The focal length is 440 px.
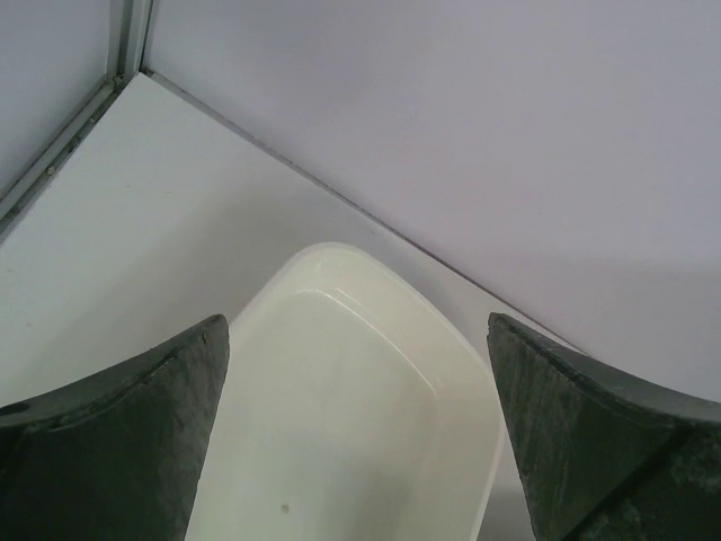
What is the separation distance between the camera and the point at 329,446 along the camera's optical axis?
0.484 m

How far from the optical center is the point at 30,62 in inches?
13.18

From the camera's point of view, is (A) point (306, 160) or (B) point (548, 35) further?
(A) point (306, 160)

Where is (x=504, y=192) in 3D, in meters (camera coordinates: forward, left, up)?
(0.496, -0.159, 0.090)

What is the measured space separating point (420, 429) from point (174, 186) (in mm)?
411

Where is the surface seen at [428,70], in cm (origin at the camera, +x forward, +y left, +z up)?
(39.4, -5.9, 18.1)

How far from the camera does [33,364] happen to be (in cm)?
36.9

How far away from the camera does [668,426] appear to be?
0.061m

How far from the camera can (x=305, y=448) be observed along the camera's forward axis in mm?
470

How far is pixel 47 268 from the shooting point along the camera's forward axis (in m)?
0.393

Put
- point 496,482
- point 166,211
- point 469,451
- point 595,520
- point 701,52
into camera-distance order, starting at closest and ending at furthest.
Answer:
point 595,520, point 701,52, point 166,211, point 469,451, point 496,482

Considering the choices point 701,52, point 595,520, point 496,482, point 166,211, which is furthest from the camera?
point 496,482

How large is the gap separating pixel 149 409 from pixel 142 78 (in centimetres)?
51.1

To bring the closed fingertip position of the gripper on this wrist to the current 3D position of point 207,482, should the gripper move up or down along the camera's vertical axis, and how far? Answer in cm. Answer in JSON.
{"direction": "down", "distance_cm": 18.2}

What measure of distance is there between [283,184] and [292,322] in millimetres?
175

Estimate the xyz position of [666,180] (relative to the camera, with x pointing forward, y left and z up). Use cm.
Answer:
(41.7, -29.1, 8.7)

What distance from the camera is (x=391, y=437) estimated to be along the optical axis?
1.731 ft

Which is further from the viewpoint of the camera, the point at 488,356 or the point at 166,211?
the point at 488,356

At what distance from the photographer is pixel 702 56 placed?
12.48 inches

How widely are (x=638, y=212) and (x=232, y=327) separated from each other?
427 mm

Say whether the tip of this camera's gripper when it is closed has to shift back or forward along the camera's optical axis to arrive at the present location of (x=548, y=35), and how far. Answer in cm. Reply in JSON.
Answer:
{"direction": "forward", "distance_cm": 18.7}

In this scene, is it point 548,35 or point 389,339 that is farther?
point 389,339

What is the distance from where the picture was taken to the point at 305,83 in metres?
0.450

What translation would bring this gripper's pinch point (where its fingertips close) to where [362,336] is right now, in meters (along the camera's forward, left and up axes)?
(0.394, 0.000, -0.062)

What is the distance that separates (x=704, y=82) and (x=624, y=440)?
1.242 feet

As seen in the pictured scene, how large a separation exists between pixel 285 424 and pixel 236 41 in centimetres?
39.5

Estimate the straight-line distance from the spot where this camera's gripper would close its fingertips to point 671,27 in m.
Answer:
0.331
